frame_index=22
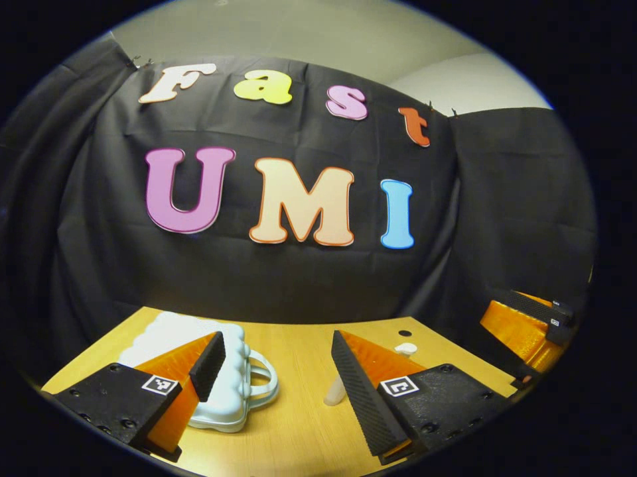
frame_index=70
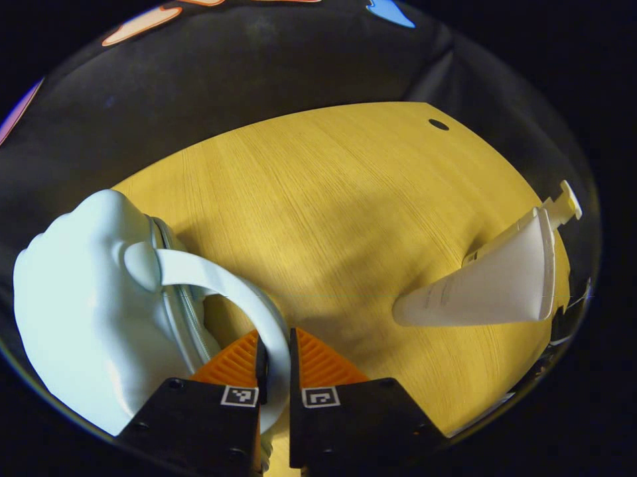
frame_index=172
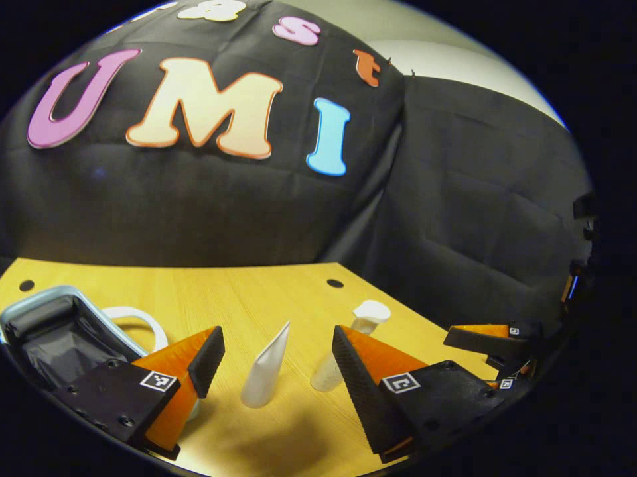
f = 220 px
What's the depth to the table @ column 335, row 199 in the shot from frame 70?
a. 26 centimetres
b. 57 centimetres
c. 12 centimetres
a.
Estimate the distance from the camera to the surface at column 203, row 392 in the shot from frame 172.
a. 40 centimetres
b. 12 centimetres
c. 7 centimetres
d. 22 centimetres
c.
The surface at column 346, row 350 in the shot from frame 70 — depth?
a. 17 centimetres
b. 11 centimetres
a.
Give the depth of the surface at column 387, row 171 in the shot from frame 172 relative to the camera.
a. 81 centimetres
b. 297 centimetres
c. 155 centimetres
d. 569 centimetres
a.
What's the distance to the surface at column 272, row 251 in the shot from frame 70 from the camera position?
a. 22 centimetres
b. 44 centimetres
a.
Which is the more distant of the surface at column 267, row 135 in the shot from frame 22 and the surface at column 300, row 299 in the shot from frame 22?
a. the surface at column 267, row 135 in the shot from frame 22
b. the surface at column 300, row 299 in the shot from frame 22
b.
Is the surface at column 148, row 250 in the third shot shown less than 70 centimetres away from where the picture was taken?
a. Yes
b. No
a.
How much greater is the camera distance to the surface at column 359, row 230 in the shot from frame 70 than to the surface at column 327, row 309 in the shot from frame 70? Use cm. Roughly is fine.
5 centimetres
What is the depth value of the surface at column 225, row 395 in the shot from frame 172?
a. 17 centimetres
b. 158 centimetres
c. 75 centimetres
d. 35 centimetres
a.
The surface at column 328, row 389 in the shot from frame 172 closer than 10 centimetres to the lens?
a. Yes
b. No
b.
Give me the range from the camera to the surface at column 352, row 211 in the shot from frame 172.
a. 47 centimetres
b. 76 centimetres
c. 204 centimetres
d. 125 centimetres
b.
